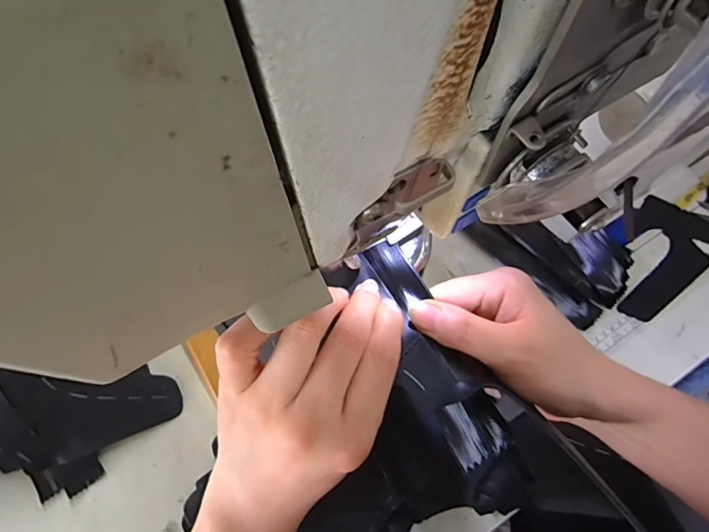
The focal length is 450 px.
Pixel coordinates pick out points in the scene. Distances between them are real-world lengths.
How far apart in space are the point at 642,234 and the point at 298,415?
41.9 cm

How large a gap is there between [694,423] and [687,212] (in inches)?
11.56

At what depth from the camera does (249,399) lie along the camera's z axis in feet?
0.667

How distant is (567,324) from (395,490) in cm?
20.0

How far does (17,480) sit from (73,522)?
0.064 m

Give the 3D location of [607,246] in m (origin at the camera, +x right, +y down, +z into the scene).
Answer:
(0.241, -0.018, 0.409)

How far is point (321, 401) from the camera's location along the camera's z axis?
0.640ft

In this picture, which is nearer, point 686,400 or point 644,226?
point 686,400

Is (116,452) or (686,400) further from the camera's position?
(116,452)

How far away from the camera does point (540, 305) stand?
0.233 m

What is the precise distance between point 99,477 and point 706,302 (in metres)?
0.576

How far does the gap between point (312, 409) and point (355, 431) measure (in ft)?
0.070

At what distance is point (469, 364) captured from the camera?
0.764 ft

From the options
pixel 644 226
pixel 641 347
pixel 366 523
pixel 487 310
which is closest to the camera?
pixel 487 310

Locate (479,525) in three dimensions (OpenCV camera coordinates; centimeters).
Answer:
(10.1, 20.8, 35.2)

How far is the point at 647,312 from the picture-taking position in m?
0.405

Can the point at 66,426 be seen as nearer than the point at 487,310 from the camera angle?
No

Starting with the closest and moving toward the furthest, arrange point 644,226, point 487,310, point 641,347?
point 487,310
point 641,347
point 644,226

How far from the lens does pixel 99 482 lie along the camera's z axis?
40.4 centimetres

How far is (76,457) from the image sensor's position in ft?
1.328

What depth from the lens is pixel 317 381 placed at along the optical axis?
19.7 centimetres

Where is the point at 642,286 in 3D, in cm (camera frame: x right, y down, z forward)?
(28.4, 2.0, 42.2)

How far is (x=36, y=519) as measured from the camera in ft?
1.290
